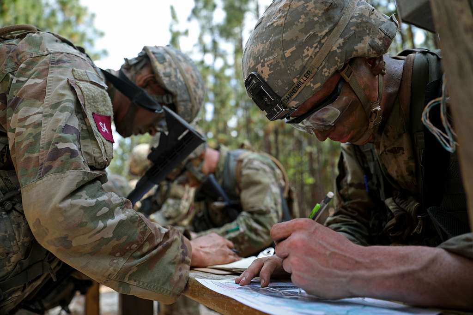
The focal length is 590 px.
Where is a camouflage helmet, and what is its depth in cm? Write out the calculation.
Position in the image: (174, 79)
Edges: (149, 45), (198, 112)
Size in the image = √((198 − 149)² + (112 − 45)²) = 83 px
Actual size ≈ 19.2 cm
Depth = focal length × actual size / size in the image = 590 × 19.2 / 83 = 136.5 cm
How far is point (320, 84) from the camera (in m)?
0.93
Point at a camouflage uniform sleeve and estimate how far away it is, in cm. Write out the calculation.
Position in the image: (76, 183)
Edges: (21, 66), (146, 298)
Size in the image = √((146 − 21)² + (298 − 66)²) = 264 px
Actual size ≈ 40.9 cm
Depth = focal length × actual size / size in the image = 590 × 40.9 / 264 = 91.4 cm
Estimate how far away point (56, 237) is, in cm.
88.1
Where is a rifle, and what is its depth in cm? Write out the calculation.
Position in the image: (167, 153)
Edges: (133, 204), (188, 123)
Size in the image = √((188 − 133)² + (204 − 123)²) = 98 px
Actual size ≈ 23.2 cm
Depth = focal length × actual size / size in the image = 590 × 23.2 / 98 = 139.7 cm
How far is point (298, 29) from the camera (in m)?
0.92
